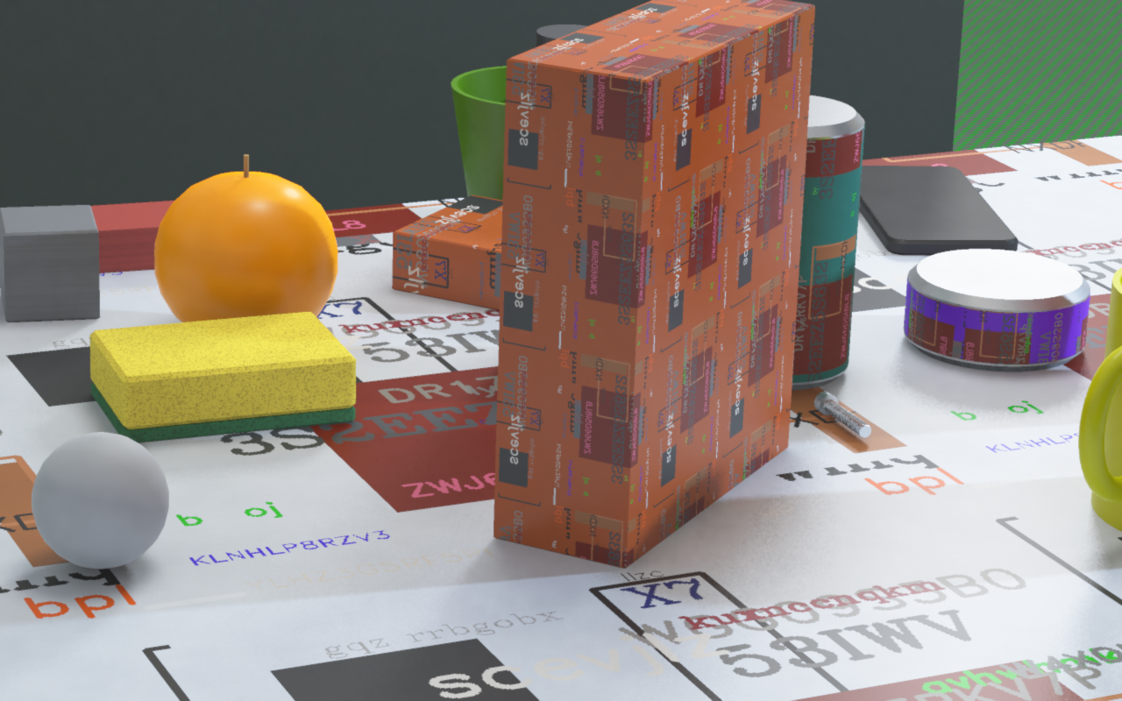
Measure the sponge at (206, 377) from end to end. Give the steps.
True size ≈ 11.6 cm
Edges: (91, 388), (355, 365)
Size in the image = √((355 − 91)² + (388 − 365)²) = 265 px
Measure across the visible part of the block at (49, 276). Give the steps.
True size ≈ 5.6 cm
Edges: (48, 206), (50, 320)
Size in the image = √((50 − 48)² + (320 − 206)²) = 114 px
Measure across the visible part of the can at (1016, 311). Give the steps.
True size ≈ 8.4 cm
Edges: (905, 302), (1087, 318)
Size in the image = √((1087 − 905)² + (318 − 302)²) = 183 px
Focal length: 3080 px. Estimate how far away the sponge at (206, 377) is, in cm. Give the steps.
Distance from the camera = focal length × true size / size in the image = 3080 × 11.6 / 265 = 134.8 cm
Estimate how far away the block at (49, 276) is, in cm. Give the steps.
Distance from the camera = focal length × true size / size in the image = 3080 × 5.6 / 114 = 151.3 cm
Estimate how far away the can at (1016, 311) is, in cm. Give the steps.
Distance from the camera = focal length × true size / size in the image = 3080 × 8.4 / 183 = 141.4 cm
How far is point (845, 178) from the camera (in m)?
1.351
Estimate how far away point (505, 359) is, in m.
1.178
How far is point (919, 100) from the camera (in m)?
2.078
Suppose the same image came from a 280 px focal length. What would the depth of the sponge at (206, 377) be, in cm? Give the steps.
Distance from the camera = focal length × true size / size in the image = 280 × 11.6 / 265 = 12.3 cm
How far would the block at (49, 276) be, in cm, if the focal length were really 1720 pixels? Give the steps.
Distance from the camera = focal length × true size / size in the image = 1720 × 5.6 / 114 = 84.5 cm
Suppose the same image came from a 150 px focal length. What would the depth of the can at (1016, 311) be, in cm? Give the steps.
Distance from the camera = focal length × true size / size in the image = 150 × 8.4 / 183 = 6.9 cm
